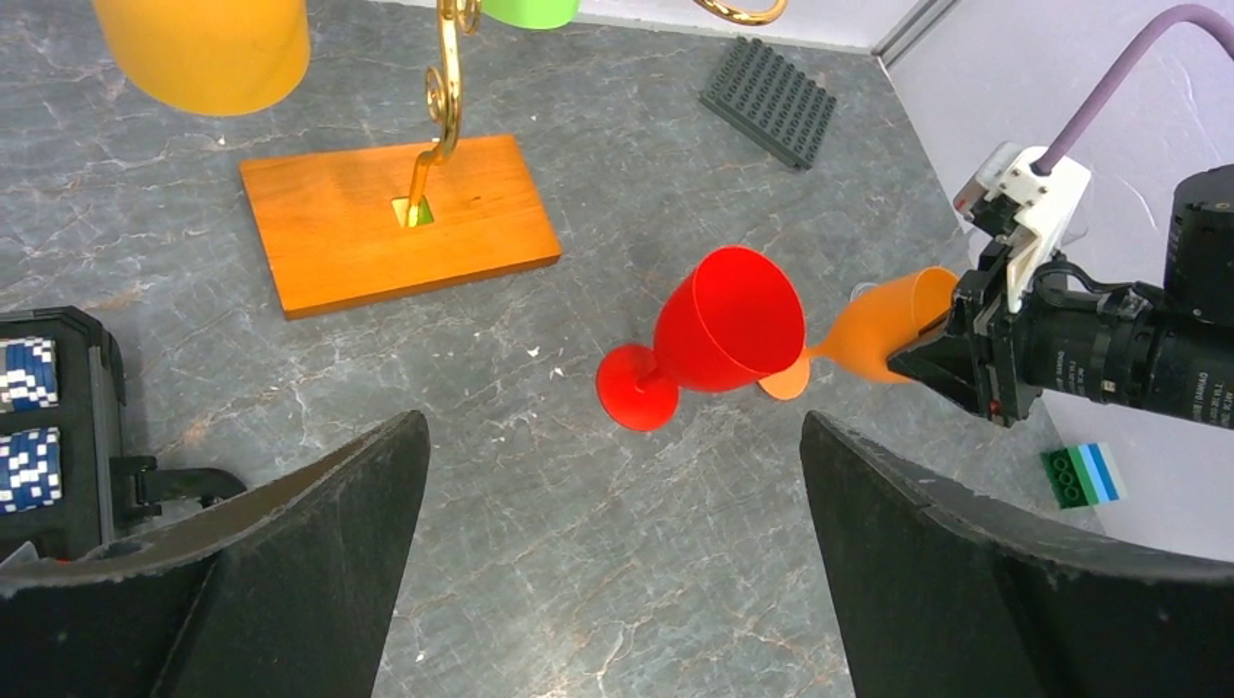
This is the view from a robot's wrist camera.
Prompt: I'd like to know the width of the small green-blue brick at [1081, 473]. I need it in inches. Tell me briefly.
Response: The small green-blue brick at [1081, 473]: about 2.8 inches.

